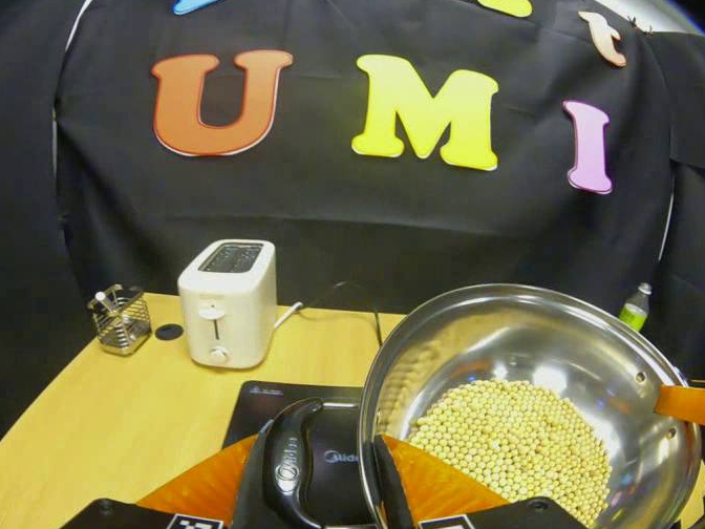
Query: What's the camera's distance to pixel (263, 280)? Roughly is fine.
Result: 474 millimetres from the camera.
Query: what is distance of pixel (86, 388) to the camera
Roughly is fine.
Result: Close to 341 millimetres.
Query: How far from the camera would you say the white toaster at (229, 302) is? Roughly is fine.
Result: It's 417 millimetres away.
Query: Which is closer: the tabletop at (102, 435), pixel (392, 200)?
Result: It's the tabletop at (102, 435).
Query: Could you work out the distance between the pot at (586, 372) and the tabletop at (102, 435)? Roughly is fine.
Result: approx 544 millimetres
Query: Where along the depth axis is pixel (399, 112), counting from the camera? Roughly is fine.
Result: 675 millimetres from the camera.
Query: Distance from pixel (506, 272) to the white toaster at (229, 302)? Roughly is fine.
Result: Somewhere around 663 millimetres.
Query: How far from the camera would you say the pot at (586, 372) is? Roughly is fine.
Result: About 240 millimetres.
